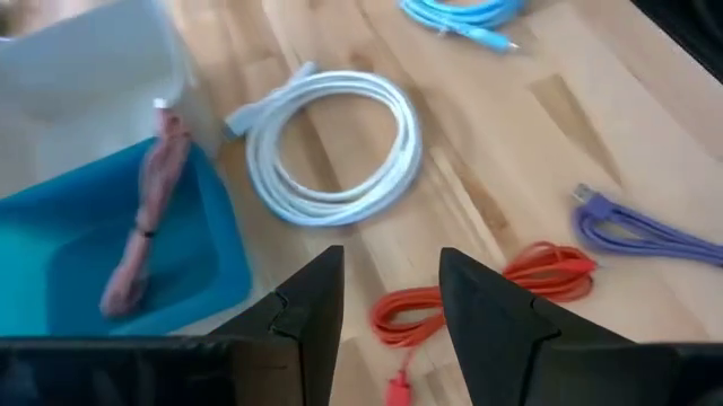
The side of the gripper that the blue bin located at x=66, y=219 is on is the left.
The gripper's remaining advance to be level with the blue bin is 17.3cm.
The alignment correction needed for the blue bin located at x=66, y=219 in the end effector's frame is 25.1cm to the left and 5.4cm down.
